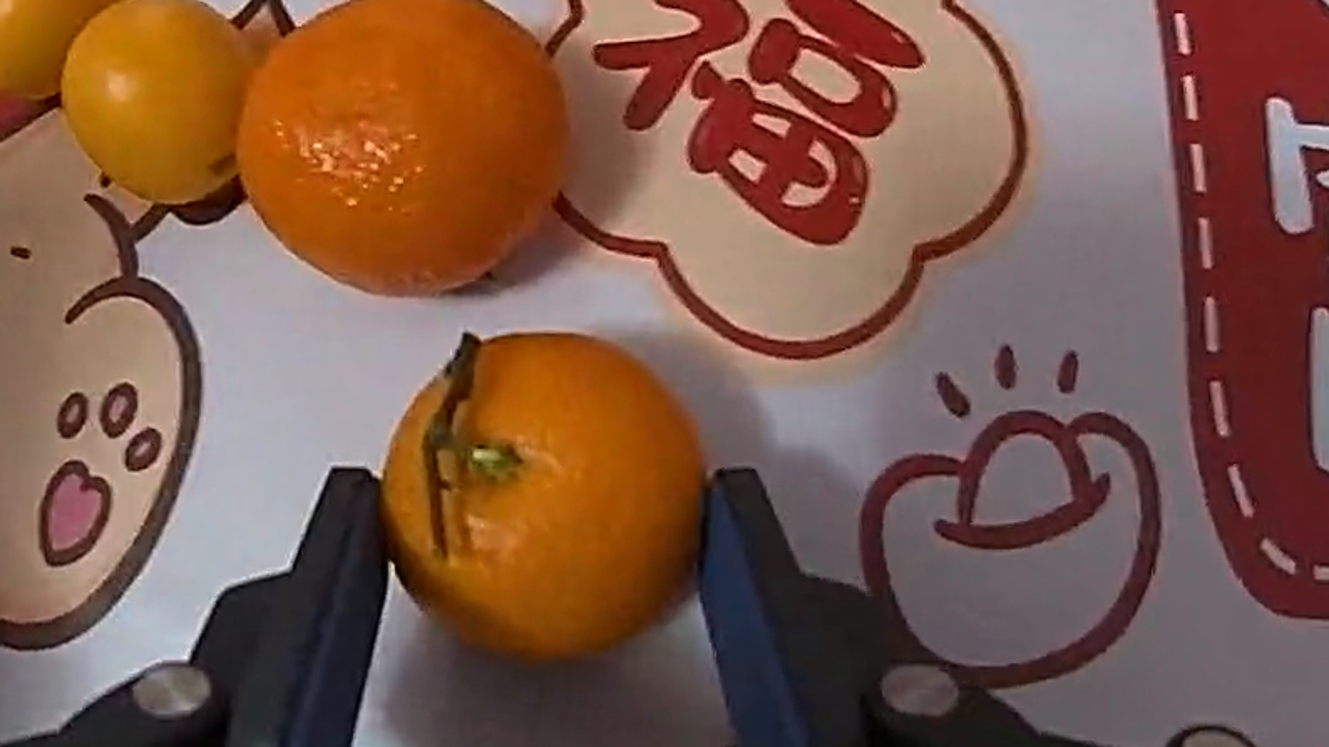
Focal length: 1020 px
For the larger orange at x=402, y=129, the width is 43 millimetres.
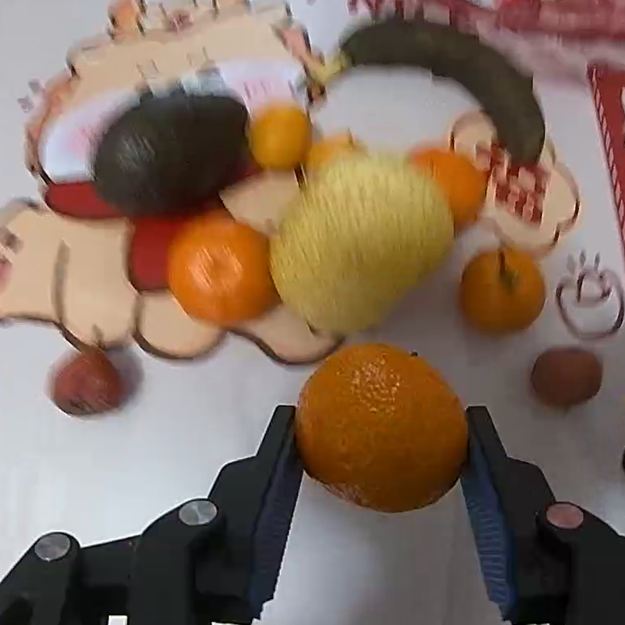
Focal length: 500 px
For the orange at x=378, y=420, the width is 39 millimetres.
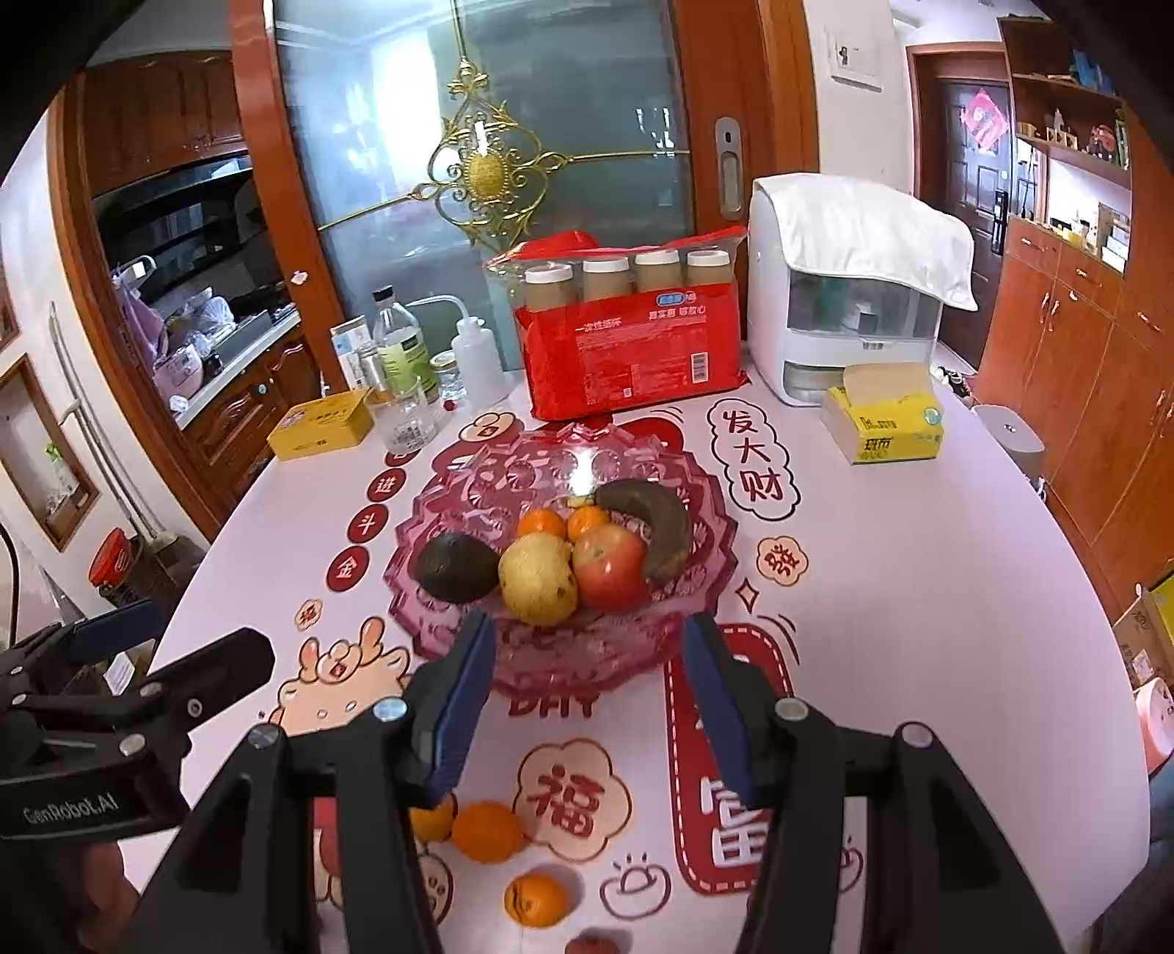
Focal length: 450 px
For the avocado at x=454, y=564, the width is 64 millimetres.
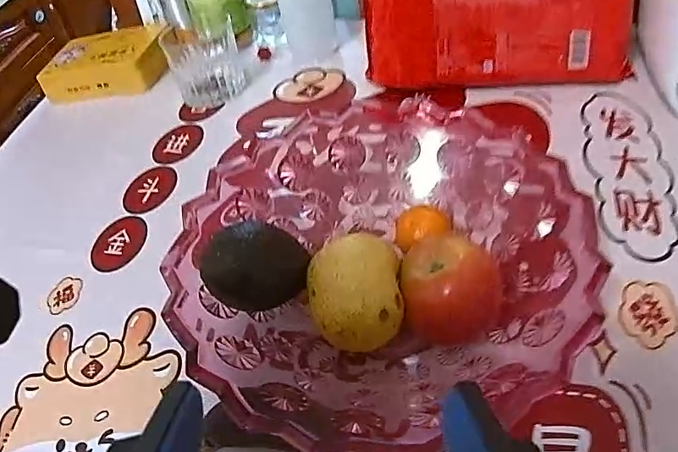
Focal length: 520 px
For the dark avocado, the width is 65 millimetres.
